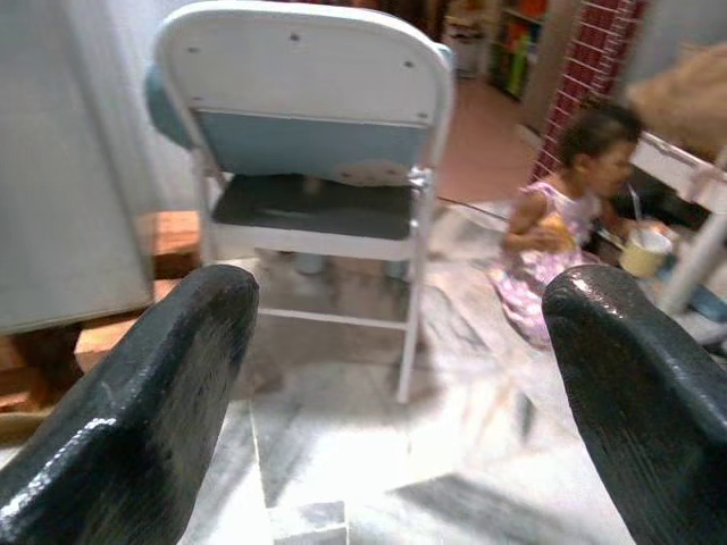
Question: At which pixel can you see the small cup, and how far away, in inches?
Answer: (644,253), 44 inches

